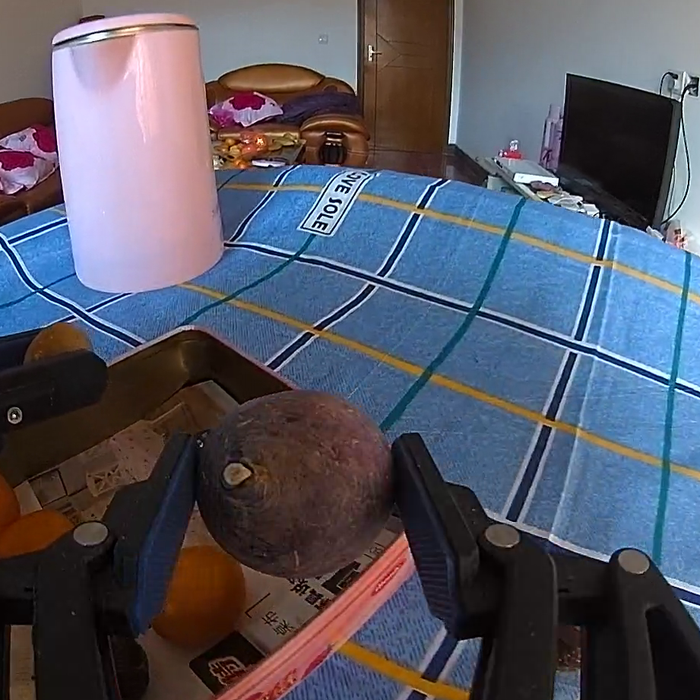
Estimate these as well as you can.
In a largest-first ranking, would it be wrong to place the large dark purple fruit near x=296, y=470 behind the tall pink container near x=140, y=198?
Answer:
no
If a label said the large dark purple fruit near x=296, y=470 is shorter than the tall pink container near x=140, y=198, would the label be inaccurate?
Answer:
no
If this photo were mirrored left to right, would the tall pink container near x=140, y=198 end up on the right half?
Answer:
yes
